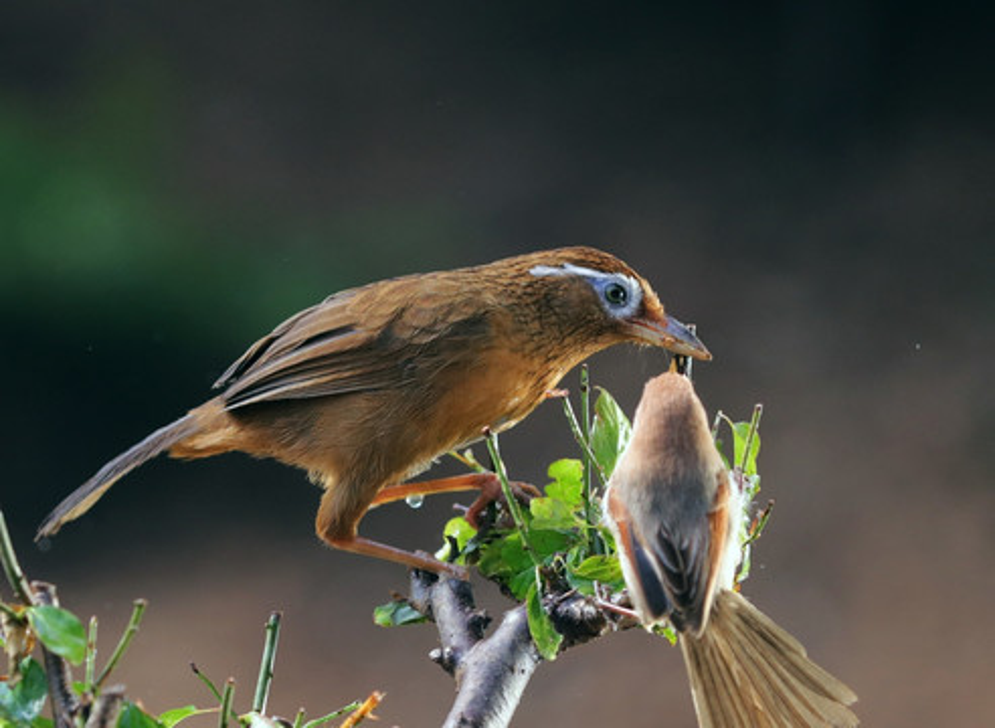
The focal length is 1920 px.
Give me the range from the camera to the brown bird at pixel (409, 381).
23.9 inches
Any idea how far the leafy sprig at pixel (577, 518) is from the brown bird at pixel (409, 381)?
4.6 inches
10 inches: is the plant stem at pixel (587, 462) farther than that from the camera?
yes
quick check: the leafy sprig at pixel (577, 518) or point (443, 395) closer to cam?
the leafy sprig at pixel (577, 518)
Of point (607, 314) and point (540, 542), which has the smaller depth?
point (540, 542)
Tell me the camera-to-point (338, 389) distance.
24.1 inches
